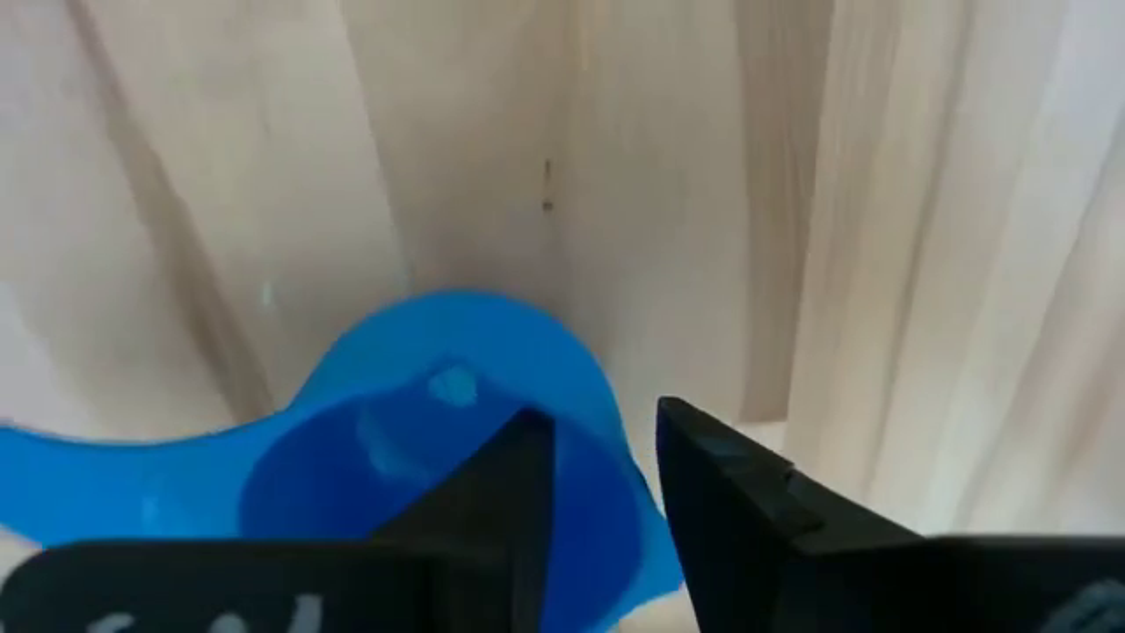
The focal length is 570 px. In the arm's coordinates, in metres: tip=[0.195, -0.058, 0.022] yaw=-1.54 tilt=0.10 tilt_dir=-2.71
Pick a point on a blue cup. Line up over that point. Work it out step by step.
Blue cup: pixel (459, 357)
Where the gripper would land: (595, 326)
Error right in the image ≈ -0.031 m
Error up in the image ≈ 0.006 m, after correcting for the viewing angle (in raw pixels, the point is below the landing spot)
Image right, in the arm's axes = (cos(yaw), sin(yaw)) = (cos(-1.54), sin(-1.54)) = (0.031, -1.000)
Image up, in the arm's axes = (-sin(yaw), cos(yaw)) = (1.000, 0.031)
Move = error right * image right + error up * image up = -0.031 * (0.031, -1.000) + 0.006 * (1.000, 0.031) = (0.005, 0.031) m
Goal = tip + move = (0.195, -0.058) + (0.005, 0.031) = (0.200, -0.027) m
Length of the move = sqrt(0.005^2 + 0.031^2) = 0.031 m
Lined up already (within 0.02 m)? 0.031 >= 0.02, so no
